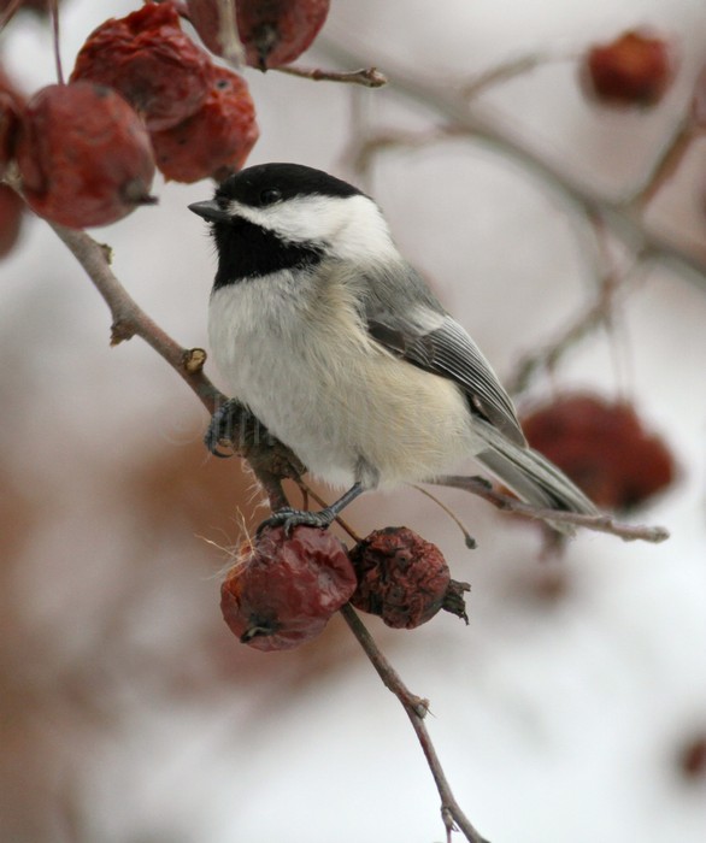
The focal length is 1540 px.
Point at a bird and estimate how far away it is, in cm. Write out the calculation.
Pixel: (354, 347)
Opposite edges: (213, 195), (582, 513)
Apparent size = √((582 - 213)² + (513 - 195)²) = 487 px
True size ≈ 11.2 cm
Distance from the camera = focal length × true size / apparent size = 1540 × 11.2 / 487 = 35.4 cm
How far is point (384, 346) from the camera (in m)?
0.360
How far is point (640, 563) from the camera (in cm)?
47.1
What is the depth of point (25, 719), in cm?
36.9
